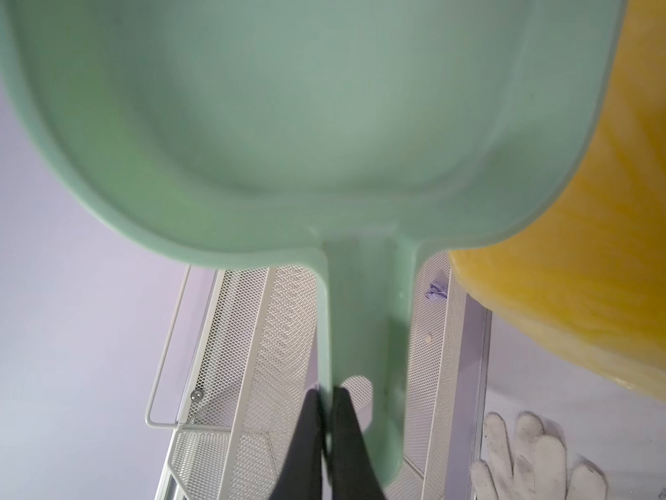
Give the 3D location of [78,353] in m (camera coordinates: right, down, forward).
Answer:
(-0.297, 0.112, 0.324)

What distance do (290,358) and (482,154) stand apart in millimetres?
205

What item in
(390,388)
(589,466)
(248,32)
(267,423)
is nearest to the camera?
(248,32)

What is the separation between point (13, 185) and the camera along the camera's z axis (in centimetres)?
32.4

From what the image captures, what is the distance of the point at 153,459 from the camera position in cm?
32.8

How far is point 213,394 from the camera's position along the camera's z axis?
0.322 meters

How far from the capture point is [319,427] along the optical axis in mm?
75

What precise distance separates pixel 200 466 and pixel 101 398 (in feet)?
0.461

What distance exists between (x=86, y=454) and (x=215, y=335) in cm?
18.9

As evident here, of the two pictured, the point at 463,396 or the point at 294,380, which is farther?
the point at 463,396

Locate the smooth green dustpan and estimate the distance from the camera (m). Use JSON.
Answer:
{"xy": [282, 129], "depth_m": 0.073}

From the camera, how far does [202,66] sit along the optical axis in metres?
0.062

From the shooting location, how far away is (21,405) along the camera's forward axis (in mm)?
308

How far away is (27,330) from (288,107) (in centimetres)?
43.4

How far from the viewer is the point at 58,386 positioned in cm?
31.6

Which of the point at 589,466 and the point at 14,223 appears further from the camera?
the point at 14,223

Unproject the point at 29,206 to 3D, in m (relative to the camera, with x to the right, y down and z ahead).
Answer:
(-0.361, -0.049, 0.327)

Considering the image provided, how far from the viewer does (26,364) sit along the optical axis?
1.025 ft
